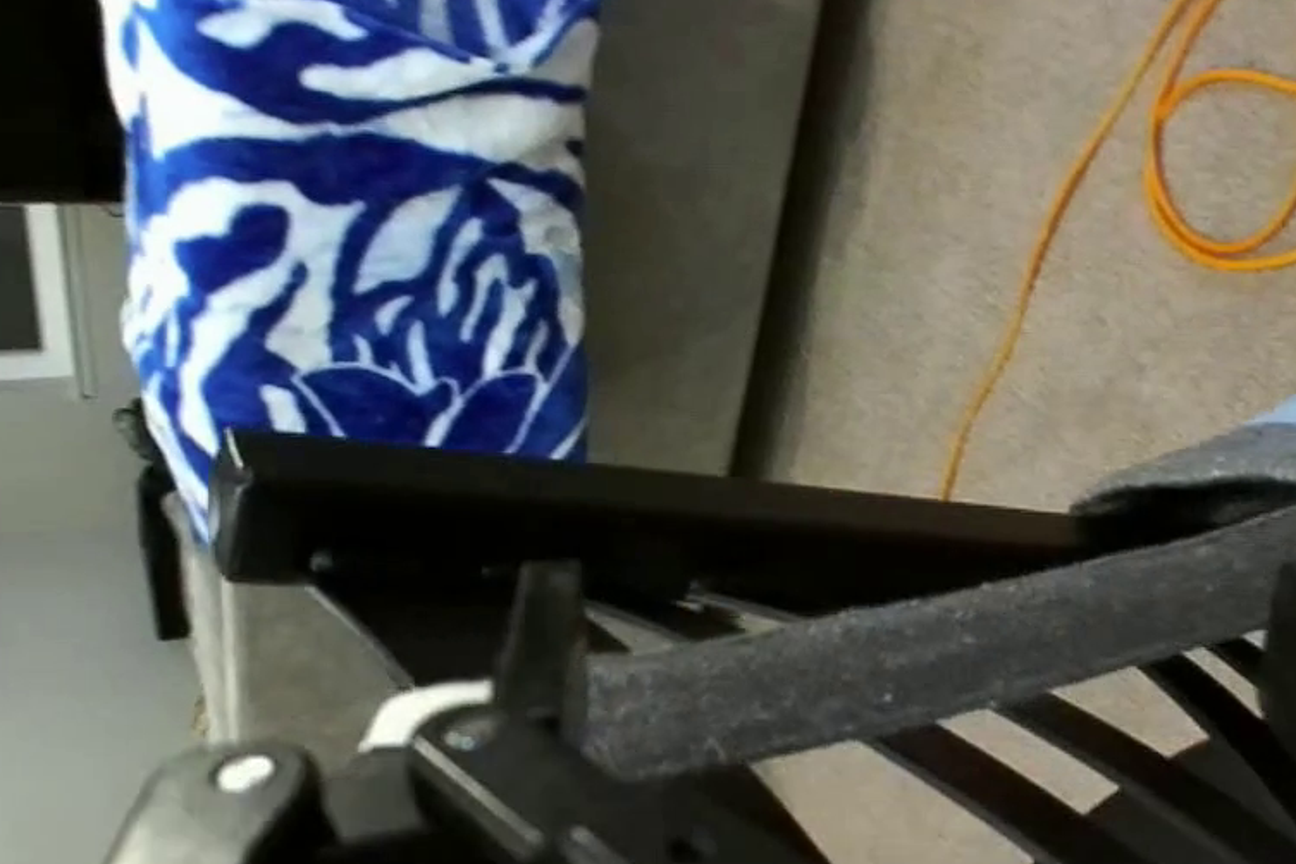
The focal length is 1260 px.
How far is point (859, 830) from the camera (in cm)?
169.4
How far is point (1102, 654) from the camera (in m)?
0.240
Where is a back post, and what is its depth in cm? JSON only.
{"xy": [622, 515], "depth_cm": 28.8}
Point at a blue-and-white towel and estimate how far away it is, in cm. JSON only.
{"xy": [362, 197], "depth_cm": 113.3}
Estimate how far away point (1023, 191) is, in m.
1.327
